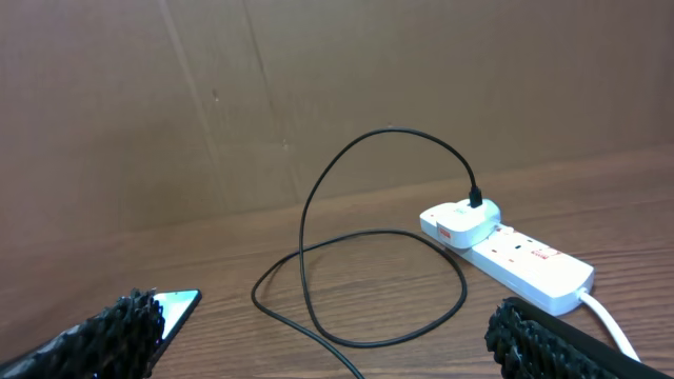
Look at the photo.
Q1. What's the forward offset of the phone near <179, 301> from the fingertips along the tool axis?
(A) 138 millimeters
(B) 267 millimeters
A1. (B) 267 millimeters

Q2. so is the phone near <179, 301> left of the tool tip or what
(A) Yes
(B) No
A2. (A) Yes

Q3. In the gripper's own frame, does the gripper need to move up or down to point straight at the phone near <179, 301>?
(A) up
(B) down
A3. (B) down

